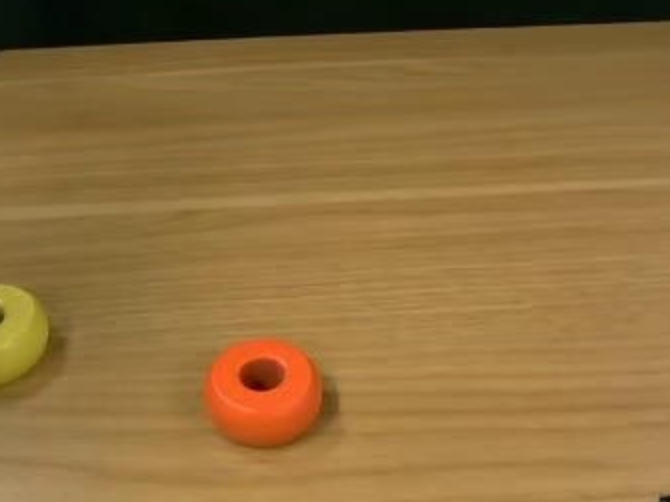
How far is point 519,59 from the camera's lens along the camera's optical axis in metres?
0.569

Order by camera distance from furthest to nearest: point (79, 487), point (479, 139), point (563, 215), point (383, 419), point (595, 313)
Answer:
point (479, 139) > point (563, 215) > point (595, 313) > point (383, 419) > point (79, 487)

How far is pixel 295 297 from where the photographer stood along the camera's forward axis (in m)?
0.353

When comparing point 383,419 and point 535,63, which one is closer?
point 383,419

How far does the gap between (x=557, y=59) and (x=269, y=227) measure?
28.5 cm

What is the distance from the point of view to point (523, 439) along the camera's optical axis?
0.290 m

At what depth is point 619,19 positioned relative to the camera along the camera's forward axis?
683 mm

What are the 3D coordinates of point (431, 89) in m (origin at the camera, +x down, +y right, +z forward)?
(-0.108, 0.063, 0.528)

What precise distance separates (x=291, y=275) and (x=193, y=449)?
0.356 feet

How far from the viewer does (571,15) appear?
68.0cm

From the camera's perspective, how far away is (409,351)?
0.326 metres

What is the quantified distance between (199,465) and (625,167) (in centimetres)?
29.8

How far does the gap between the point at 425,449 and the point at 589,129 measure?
27.4 cm

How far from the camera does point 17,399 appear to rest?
0.298m

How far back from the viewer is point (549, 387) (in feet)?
1.022

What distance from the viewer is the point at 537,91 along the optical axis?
0.528 meters

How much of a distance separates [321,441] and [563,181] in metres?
0.224

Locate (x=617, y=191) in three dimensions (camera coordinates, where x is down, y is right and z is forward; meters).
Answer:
(-0.032, 0.149, 0.428)

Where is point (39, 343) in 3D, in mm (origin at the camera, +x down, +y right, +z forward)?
(38, -121, 307)

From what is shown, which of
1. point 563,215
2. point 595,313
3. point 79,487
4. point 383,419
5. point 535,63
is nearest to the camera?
point 79,487

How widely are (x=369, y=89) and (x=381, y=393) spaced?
0.276 metres

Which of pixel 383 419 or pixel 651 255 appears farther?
pixel 651 255

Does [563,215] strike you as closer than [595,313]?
No
